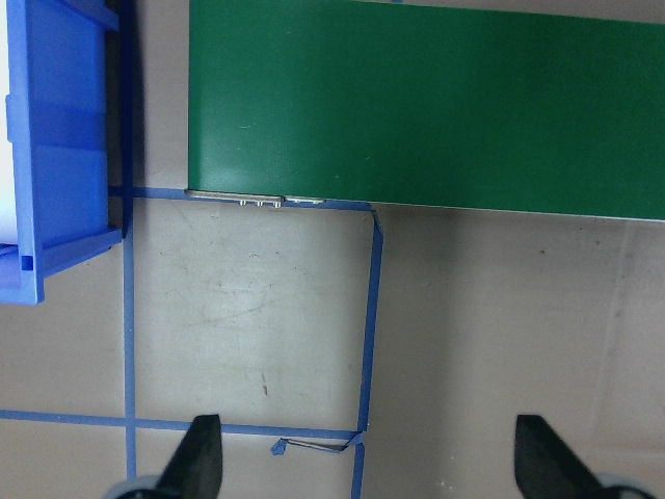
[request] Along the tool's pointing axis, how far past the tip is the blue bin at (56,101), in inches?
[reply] About 8.3 in.
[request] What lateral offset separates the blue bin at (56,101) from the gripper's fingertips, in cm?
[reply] Close to 22.0 cm to the left.
